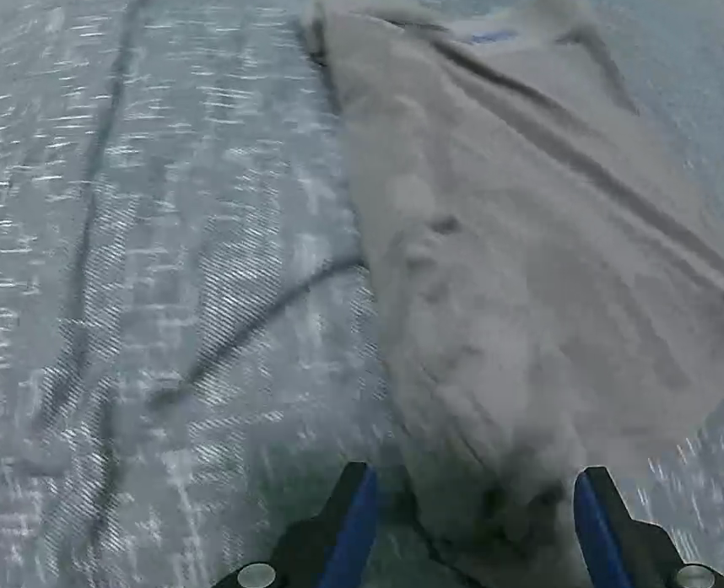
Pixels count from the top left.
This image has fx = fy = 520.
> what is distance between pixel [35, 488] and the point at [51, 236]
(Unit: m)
0.091 metres
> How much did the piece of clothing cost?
The photo can't tell me that.
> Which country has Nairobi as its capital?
Kenya
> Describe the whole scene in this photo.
A grey-brown garment lies on a blue-grey patterned fabric surface that has a few creases in it. Two dark gripper fingers with blue inner faces reach in from the bottom edge. The picture is slightly blurry.
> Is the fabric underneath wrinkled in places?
Yes, there are visible creases in it.
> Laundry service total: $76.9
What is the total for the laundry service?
The laundry service total is $76.9.
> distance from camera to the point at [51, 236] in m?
0.177 metres
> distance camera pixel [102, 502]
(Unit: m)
0.142 metres
